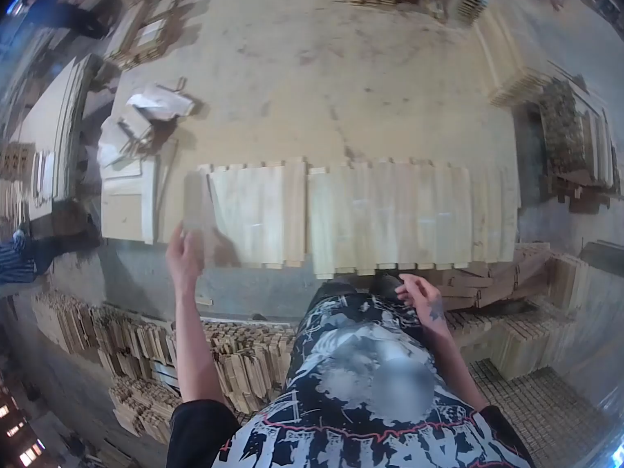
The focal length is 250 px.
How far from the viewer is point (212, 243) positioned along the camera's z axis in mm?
580

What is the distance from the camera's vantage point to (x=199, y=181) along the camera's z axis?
54.4 cm

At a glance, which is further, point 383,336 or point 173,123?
point 173,123

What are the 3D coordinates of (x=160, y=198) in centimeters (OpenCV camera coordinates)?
(-41.1, -9.6, 58.7)

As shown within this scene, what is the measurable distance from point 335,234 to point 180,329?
1.222ft

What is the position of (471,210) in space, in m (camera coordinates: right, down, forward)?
(0.367, -0.054, 0.492)

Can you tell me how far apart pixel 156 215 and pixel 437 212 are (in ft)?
2.317

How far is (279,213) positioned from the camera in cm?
55.1

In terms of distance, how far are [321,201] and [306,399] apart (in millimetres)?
387

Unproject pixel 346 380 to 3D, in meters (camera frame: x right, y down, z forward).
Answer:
(0.043, 0.187, 0.279)

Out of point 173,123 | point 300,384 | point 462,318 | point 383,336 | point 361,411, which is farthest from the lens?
point 462,318

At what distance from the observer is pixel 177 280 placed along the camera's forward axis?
44.3 centimetres

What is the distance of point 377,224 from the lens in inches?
20.47

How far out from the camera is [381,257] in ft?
1.731

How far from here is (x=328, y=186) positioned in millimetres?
527

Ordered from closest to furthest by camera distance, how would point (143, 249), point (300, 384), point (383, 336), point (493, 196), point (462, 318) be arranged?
point (300, 384)
point (383, 336)
point (493, 196)
point (462, 318)
point (143, 249)

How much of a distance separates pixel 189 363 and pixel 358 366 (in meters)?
0.297

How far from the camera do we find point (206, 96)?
0.534 meters

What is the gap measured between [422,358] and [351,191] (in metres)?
0.353

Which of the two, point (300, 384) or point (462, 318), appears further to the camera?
point (462, 318)

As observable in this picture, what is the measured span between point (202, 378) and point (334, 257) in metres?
0.367

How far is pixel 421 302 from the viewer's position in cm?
46.0
